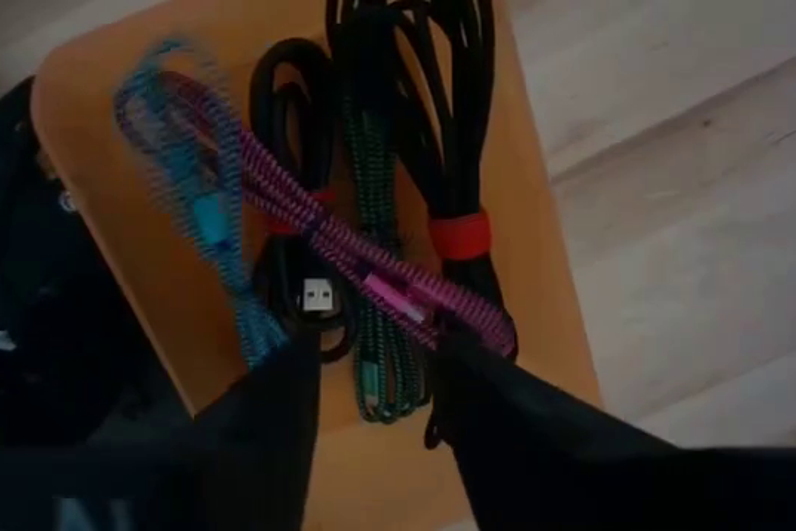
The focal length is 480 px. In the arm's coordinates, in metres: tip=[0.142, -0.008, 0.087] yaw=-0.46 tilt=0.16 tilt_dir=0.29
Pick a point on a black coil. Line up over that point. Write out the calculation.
Black coil: pixel (292, 163)
Spot straight below the gripper: (345, 278)
Error right in the picture ≈ -0.017 m
Error up in the picture ≈ 0.042 m
Picture right, in the arm's axes = (cos(yaw), sin(yaw)) = (cos(-0.46), sin(-0.46)) = (0.896, -0.444)
Picture up, in the arm's axes = (-sin(yaw), cos(yaw)) = (0.444, 0.896)
Move = error right × picture right + error up × picture up = -0.017 × (0.896, -0.444) + 0.042 × (0.444, 0.896) = (0.003, 0.045) m
Goal = tip + move = (0.142, -0.008) + (0.003, 0.045) = (0.145, 0.037) m
Distance to move = √(0.003² + 0.045²) = 0.045 m
Lined up already (within 0.02 m)? 0.045 ≥ 0.02, so no
